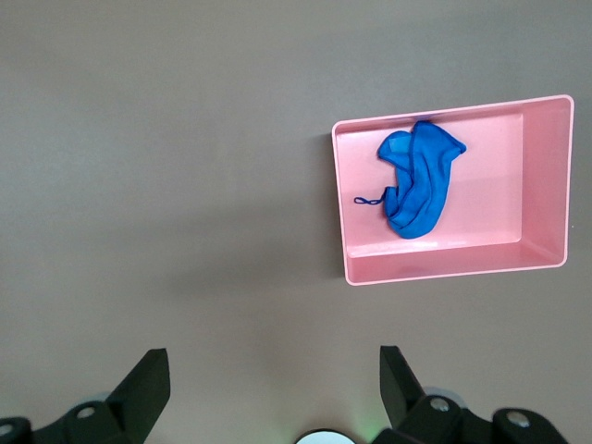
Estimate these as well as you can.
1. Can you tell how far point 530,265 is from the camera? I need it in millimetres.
526 mm
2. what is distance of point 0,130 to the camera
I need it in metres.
0.616 m
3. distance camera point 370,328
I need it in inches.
26.0 in
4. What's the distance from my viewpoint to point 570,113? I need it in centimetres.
46.7 cm
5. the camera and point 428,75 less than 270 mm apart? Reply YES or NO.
NO
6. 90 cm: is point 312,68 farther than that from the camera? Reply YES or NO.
NO
